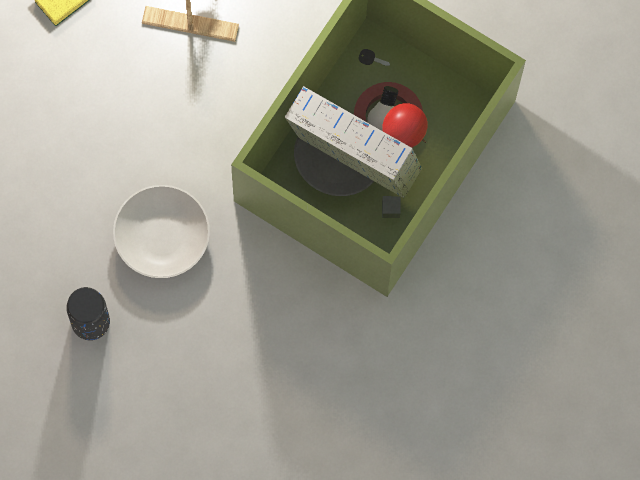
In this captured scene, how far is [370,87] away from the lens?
15.589ft

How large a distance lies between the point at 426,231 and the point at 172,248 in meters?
0.418

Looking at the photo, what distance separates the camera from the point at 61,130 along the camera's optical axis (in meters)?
4.755

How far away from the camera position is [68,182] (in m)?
4.733

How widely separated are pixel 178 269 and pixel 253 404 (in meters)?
0.253

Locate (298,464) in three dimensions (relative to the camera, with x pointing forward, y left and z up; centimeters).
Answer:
(461.9, 3.5, -36.2)

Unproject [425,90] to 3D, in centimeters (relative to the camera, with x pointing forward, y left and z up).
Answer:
(477.6, -17.6, 24.9)

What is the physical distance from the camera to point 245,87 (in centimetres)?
477.8

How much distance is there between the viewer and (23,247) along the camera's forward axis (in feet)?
15.435

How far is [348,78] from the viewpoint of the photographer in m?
4.780

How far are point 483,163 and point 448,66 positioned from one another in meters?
0.175

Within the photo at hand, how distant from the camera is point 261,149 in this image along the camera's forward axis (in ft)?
15.126

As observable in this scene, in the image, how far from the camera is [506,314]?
184.44 inches

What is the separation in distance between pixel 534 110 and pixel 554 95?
0.043 meters
